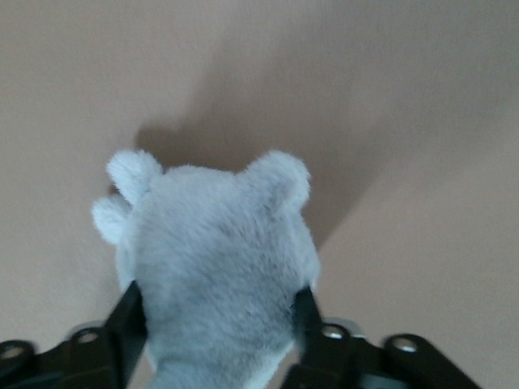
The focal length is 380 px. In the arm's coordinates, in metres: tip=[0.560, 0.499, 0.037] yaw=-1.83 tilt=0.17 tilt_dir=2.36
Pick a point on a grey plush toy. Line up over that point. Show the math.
Grey plush toy: pixel (214, 263)
Going straight down, the gripper lands at: (219, 295)
Gap right in the image ~ 0.002 m
Gap up in the image ~ 0.027 m
Image right, in the arm's axes = (cos(yaw), sin(yaw)) = (cos(-1.83), sin(-1.83)) = (-0.256, -0.967)
Image up, in the arm's axes = (-sin(yaw), cos(yaw)) = (0.967, -0.256)
Move = gap right * image right + gap up * image up = 0.002 * (-0.256, -0.967) + 0.027 * (0.967, -0.256) = (0.026, -0.009) m
Target = tip + move = (0.560, 0.499) + (0.026, -0.009) = (0.586, 0.490) m
Distance to move = sqrt(0.026**2 + (-0.009)**2) = 0.028 m
Lined up before the move (within 0.02 m)? 0.028 >= 0.02, so no
